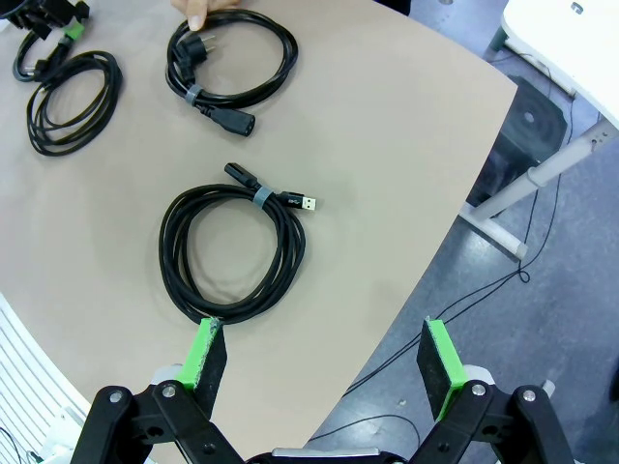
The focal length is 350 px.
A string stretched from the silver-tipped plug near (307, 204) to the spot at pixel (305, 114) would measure 10 cm.
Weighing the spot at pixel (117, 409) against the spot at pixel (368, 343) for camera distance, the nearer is the spot at pixel (117, 409).
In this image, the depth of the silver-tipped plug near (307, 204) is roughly 32 cm.
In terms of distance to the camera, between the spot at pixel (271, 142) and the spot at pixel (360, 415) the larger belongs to the spot at pixel (360, 415).
